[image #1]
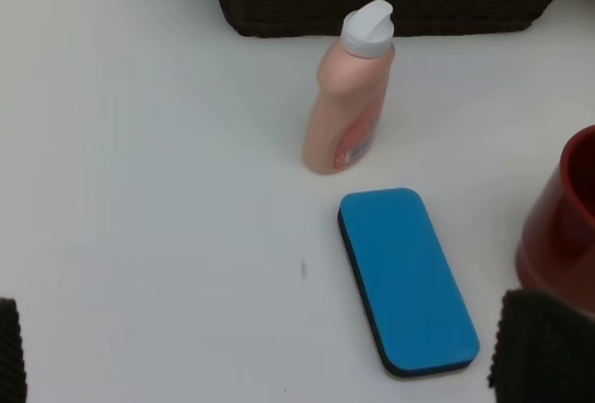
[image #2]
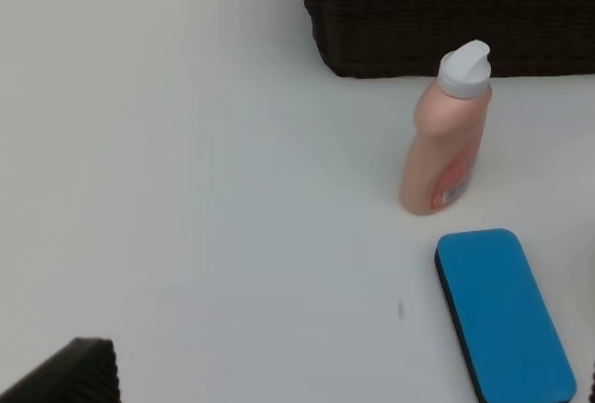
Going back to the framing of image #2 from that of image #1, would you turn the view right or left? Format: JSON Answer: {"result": "left"}
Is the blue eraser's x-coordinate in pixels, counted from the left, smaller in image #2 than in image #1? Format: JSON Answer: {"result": "no"}
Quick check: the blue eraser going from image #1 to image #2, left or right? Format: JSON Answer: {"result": "right"}
